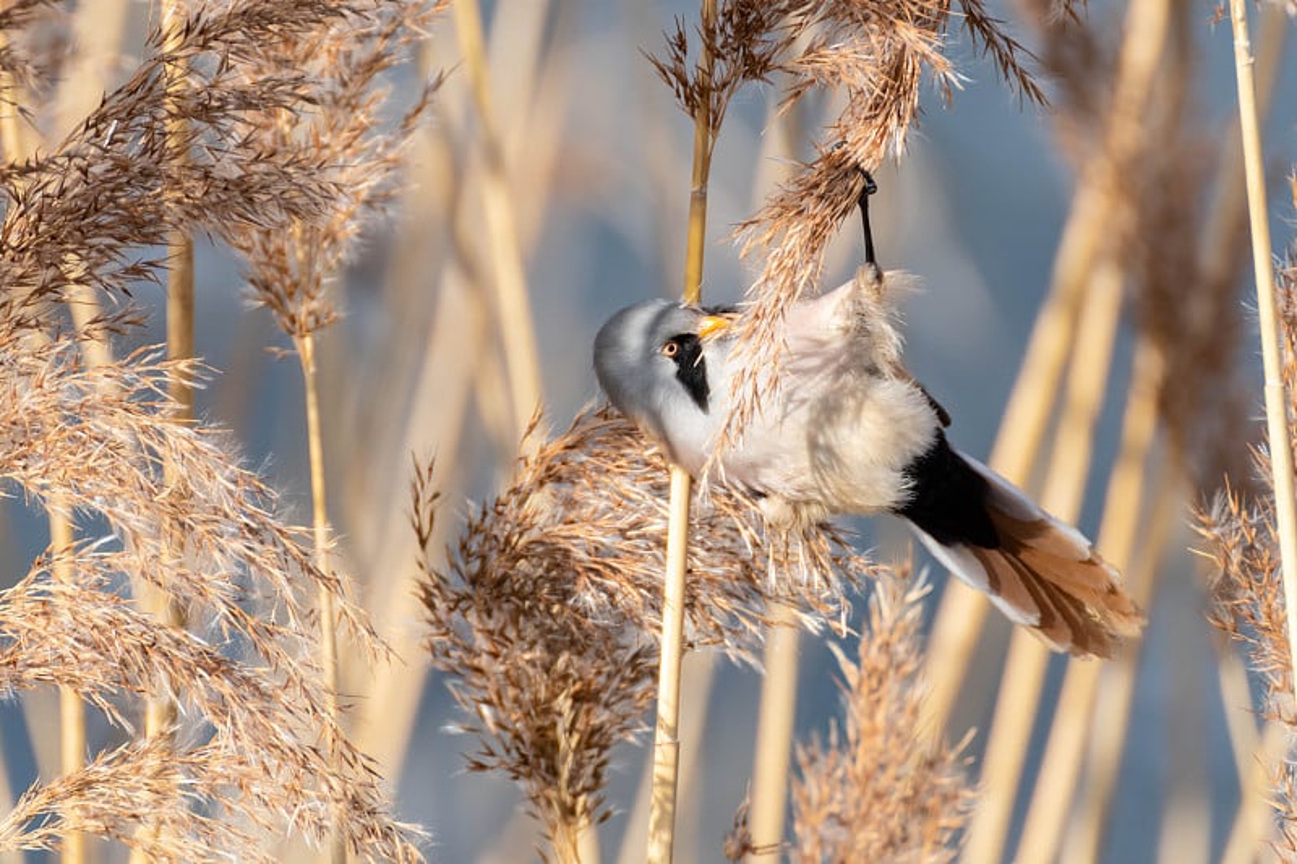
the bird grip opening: 4.9 centimeters
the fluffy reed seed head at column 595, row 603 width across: 6.4 centimeters
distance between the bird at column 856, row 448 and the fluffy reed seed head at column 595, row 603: 5.8 centimeters
